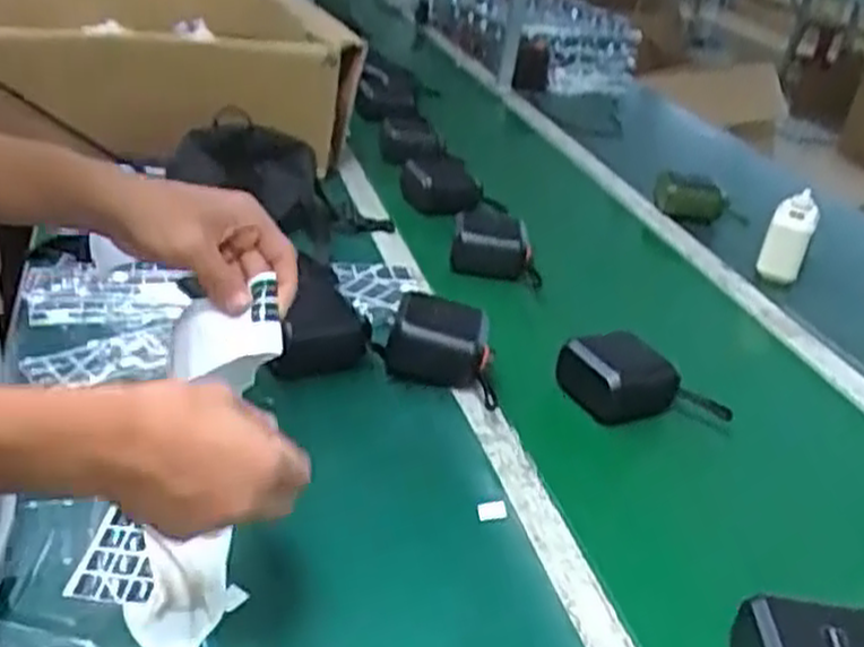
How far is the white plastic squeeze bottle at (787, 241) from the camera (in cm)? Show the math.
Opposite edges: (807, 187), (771, 281)
True size ≈ 13.0 cm
Size in pixels = sqrt((807 - 771)^2 + (281 - 187)^2) = 101 px
Focal length ≈ 880 px
Distance from the camera = focal length * true size / size in pixels = 880 * 13.0 / 101 = 113.3 cm
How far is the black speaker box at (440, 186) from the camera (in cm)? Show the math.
Opposite edges: (400, 187), (481, 187)
True size ≈ 11.4 cm
Size in pixels = 481 - 400 = 81 px
Distance from the camera = focal length * true size / size in pixels = 880 * 11.4 / 81 = 123.9 cm
